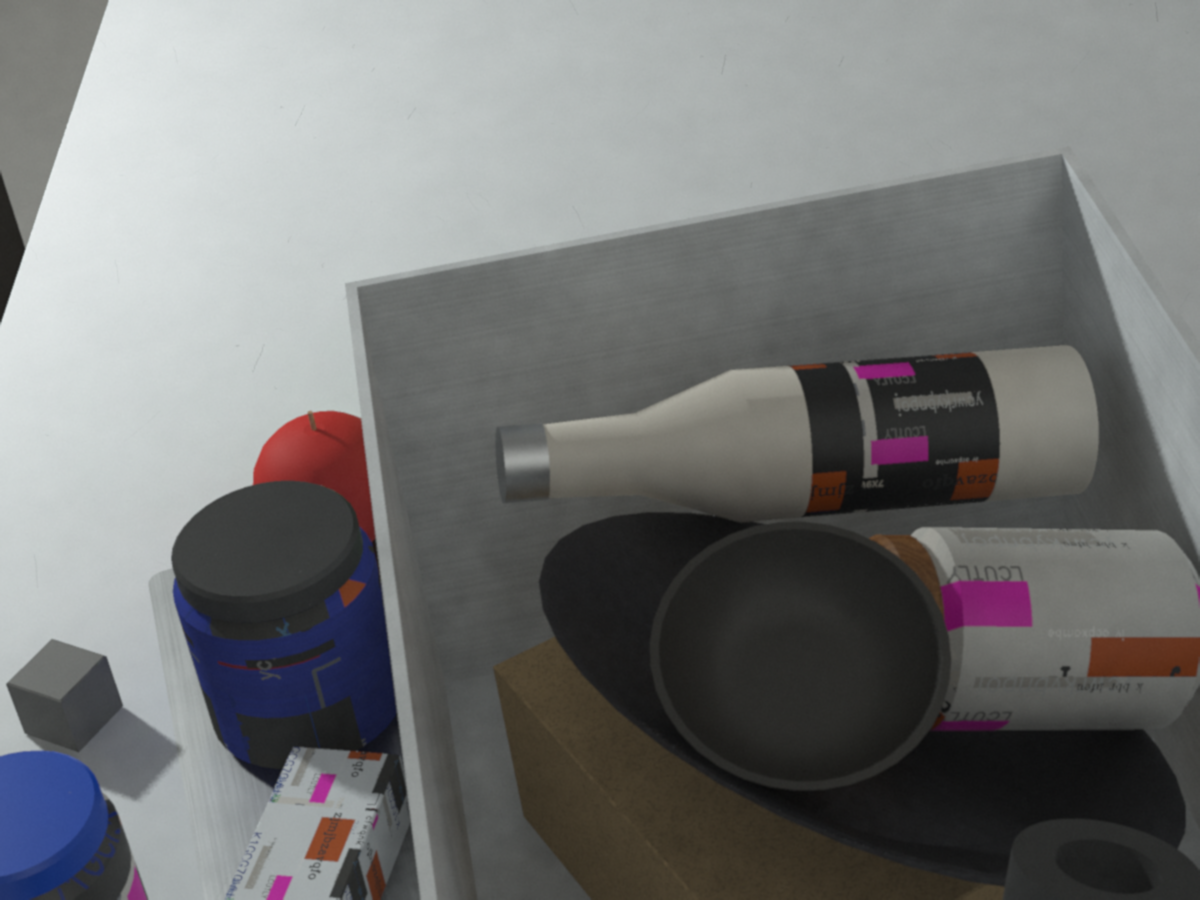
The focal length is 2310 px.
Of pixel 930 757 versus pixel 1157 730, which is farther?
pixel 1157 730

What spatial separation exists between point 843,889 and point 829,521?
25.4 centimetres

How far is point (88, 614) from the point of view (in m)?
1.132

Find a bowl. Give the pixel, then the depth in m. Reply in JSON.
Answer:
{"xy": [800, 655], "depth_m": 0.801}

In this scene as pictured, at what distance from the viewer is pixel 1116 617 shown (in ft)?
2.664

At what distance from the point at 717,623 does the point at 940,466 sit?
138mm

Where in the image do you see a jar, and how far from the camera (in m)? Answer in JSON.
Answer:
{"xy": [285, 621], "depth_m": 0.974}

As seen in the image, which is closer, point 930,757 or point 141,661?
point 930,757

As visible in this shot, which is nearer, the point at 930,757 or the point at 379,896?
the point at 930,757

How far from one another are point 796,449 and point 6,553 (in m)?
0.484

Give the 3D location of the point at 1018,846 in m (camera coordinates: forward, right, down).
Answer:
(0.700, 0.127, 0.120)

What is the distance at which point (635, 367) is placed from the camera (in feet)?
3.179

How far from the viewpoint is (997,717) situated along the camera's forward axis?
32.18 inches

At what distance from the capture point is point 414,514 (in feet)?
3.268

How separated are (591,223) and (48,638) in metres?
0.423

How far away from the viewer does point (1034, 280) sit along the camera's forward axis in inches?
38.36

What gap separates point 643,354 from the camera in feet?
3.169

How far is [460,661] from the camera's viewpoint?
3.441 ft

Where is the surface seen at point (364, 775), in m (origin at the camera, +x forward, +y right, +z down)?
(0.967, -0.098, 0.136)
